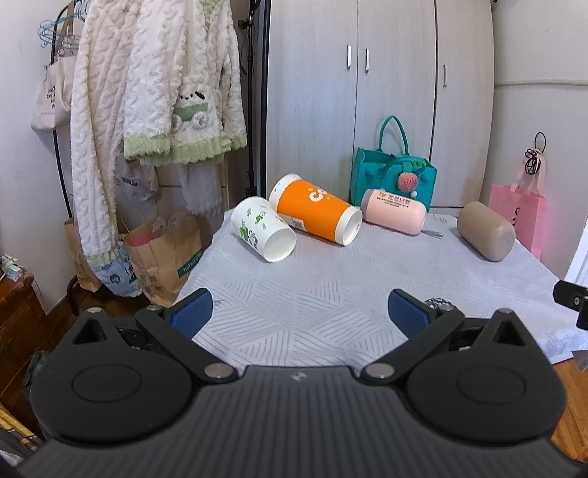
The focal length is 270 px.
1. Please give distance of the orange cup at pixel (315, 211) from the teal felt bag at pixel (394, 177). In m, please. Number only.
0.584
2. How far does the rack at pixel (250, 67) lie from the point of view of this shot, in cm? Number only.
108.1
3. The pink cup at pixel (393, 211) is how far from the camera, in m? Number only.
0.460
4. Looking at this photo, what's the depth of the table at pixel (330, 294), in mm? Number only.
310
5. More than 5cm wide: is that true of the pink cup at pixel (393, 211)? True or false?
true
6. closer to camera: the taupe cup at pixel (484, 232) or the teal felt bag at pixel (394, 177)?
taupe cup
